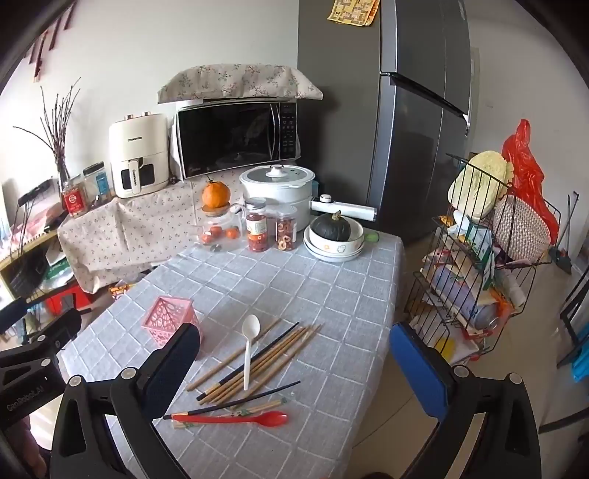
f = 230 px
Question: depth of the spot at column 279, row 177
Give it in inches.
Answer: Roughly 26 inches.

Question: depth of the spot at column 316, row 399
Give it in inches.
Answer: Roughly 12 inches.

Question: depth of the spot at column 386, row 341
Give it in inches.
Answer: Roughly 16 inches.

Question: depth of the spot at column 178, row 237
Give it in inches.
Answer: Roughly 31 inches.

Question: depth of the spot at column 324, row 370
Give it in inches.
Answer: Roughly 14 inches.

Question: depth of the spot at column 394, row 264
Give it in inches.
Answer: Roughly 24 inches.

